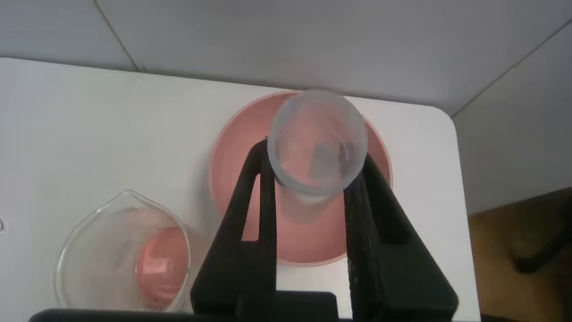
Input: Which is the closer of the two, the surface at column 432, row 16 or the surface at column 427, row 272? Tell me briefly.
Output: Looks like the surface at column 427, row 272.
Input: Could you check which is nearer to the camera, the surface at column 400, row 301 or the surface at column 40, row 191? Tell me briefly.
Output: It's the surface at column 400, row 301.
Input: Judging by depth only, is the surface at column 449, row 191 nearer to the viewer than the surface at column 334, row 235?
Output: no
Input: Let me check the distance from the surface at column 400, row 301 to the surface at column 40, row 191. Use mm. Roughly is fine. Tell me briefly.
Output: Best guess: 350 mm.
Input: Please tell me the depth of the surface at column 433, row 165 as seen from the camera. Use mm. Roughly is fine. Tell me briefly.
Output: Looks like 324 mm.
